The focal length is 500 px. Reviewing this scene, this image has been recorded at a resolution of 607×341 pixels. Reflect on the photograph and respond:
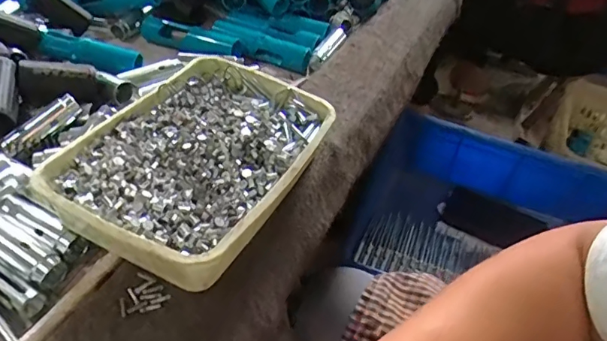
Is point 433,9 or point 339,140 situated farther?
point 433,9

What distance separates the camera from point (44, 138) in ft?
1.365

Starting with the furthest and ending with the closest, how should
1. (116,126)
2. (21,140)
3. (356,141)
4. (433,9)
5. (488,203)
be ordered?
1. (488,203)
2. (433,9)
3. (356,141)
4. (21,140)
5. (116,126)

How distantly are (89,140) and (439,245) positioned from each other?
1.889 feet

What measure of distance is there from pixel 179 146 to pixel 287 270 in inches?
4.73

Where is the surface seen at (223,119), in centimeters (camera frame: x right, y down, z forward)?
(-6.3, -4.1, 39.3)

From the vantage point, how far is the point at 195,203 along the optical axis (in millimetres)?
329

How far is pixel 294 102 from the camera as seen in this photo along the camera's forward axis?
425 mm

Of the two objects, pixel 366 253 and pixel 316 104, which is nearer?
pixel 316 104

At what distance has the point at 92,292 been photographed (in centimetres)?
31.7

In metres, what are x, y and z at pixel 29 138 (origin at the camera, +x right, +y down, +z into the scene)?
(-0.226, -0.026, 0.411)

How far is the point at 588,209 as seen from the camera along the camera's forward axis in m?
0.760

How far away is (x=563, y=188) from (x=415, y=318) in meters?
0.546

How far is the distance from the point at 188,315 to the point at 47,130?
0.218 meters

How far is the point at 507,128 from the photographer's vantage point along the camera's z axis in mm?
1401

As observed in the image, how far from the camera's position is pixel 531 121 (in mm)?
1338

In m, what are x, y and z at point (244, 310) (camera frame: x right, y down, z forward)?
(-0.039, 0.094, 0.333)

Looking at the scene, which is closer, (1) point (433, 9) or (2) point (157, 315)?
(2) point (157, 315)

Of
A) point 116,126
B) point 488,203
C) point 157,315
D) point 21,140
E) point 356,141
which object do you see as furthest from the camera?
point 488,203

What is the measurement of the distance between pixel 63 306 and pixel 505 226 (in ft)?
2.483

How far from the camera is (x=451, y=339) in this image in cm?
28.3

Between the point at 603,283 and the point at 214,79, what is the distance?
1.058 ft

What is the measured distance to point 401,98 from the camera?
0.562 meters
